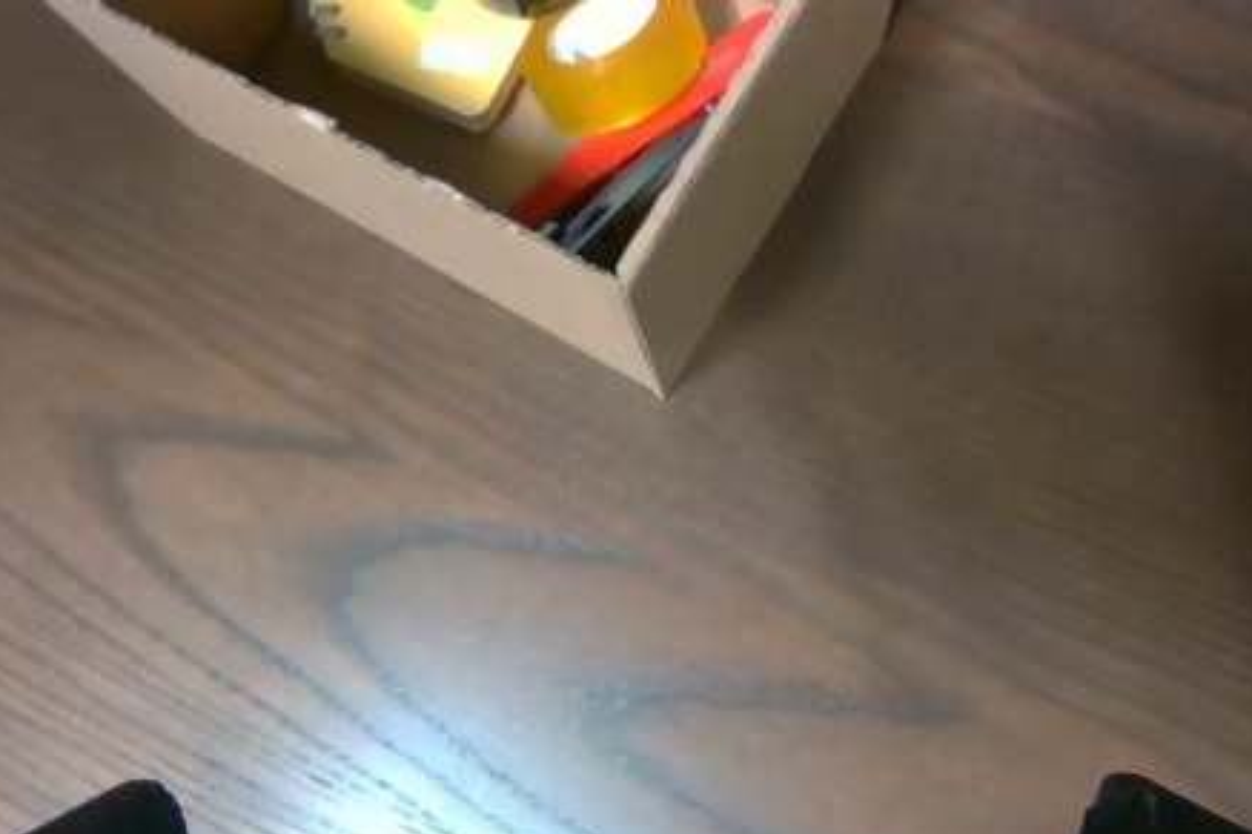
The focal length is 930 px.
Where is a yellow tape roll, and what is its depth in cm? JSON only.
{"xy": [617, 47], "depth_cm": 25.7}
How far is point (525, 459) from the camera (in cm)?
29.3
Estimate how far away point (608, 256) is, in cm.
28.0
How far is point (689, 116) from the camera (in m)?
0.270
